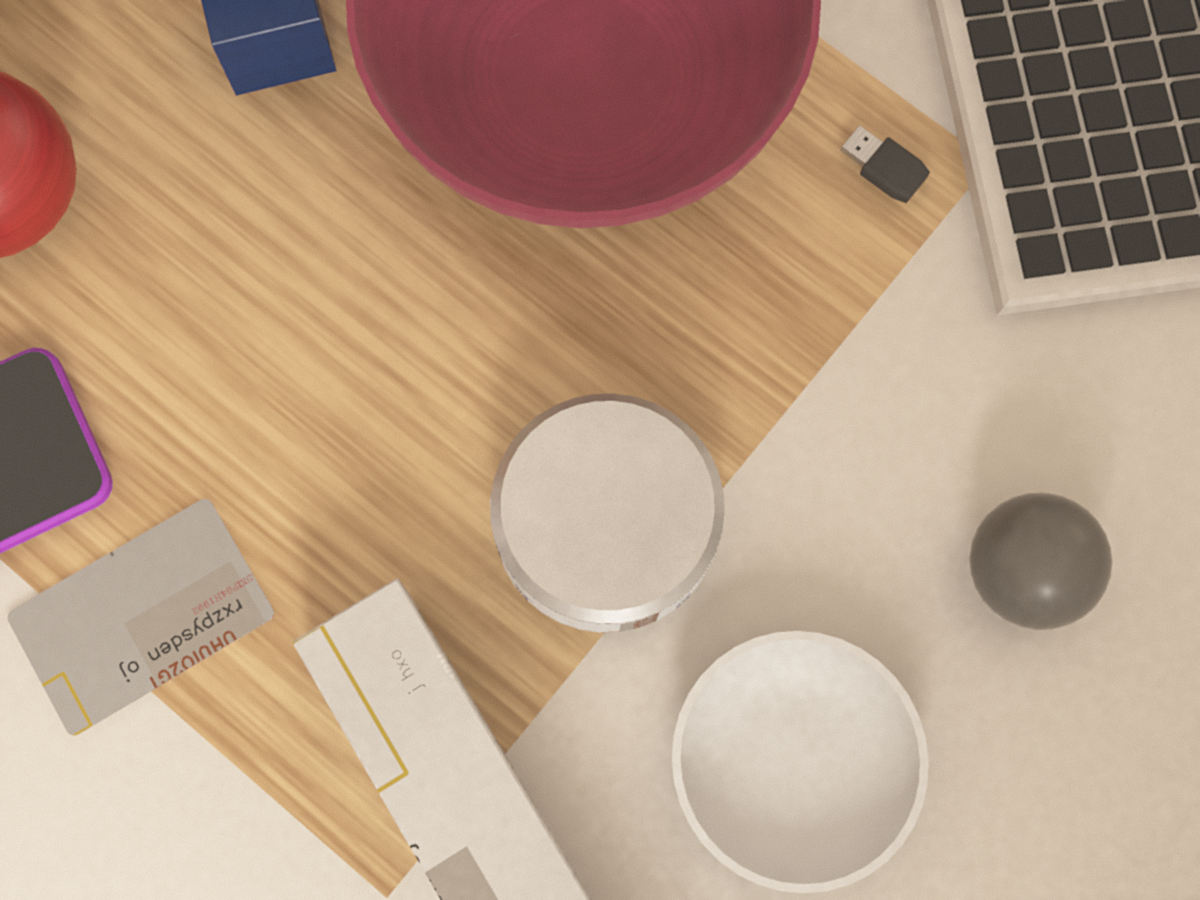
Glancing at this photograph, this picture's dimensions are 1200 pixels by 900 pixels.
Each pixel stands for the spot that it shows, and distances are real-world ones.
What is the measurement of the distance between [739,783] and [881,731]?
5.5 cm

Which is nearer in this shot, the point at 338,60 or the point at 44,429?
the point at 44,429

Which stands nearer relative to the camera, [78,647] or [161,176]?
[78,647]

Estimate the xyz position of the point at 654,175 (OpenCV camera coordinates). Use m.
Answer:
(0.022, -0.109, 0.593)

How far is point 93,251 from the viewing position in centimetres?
59.5

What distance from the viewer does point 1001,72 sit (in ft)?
1.971

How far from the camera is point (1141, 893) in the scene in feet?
1.780

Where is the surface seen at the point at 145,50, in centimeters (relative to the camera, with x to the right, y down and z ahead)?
(-18.7, -16.4, 61.6)

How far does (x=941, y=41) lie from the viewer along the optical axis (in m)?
0.613

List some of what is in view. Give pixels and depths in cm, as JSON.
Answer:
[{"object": "can", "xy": [606, 512], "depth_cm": 53.7}, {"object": "USB stick", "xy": [886, 164], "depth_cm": 59.9}]

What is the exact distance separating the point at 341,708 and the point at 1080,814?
27.1 cm

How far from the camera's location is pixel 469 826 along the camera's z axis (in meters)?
0.509

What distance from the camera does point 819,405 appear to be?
1.918 ft

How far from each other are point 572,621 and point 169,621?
0.152 meters

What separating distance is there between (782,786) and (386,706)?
147 mm

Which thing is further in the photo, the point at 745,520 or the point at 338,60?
the point at 338,60

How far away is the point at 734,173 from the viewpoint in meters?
0.545

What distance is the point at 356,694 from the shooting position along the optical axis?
51.9 centimetres
